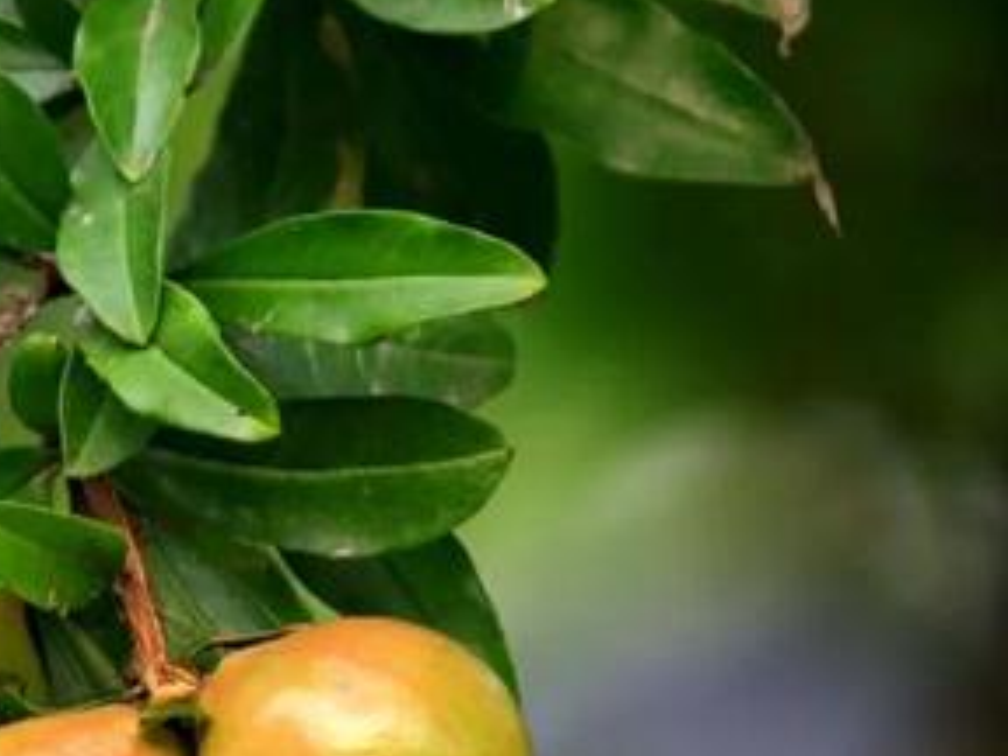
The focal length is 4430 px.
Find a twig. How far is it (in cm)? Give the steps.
Position in the image: (141, 603)
Edges: (99, 477), (173, 701)
Size in pixels = √((173 - 99)² + (701 - 477)²) = 236 px
Real size ≈ 2.9 cm
Distance = focal length · real size / size in pixels = 4430 · 2.9 / 236 = 54.4 cm
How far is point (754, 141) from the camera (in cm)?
65.9
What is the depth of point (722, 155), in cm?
66.1
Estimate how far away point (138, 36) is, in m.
0.610
